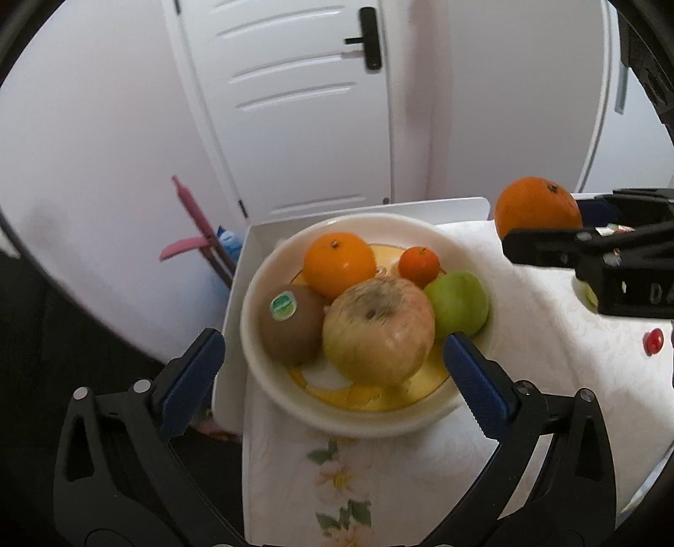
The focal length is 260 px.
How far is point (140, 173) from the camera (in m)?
0.570
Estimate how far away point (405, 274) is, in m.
0.213
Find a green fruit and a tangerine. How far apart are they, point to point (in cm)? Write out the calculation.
Green fruit: pixel (459, 301), depth ≈ 15.5 cm
Tangerine: pixel (338, 261), depth ≈ 19.5 cm
Difference in the image plane ≈ 8.4 cm
Depth difference = 19.5 - 15.5 = 4.0 cm
Total distance = √(difference in the image plane² + depth difference²) = √(8.4² + 4.0²) = 9.3 cm
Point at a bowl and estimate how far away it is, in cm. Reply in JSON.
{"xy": [380, 228], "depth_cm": 25.4}
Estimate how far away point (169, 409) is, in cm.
5.7
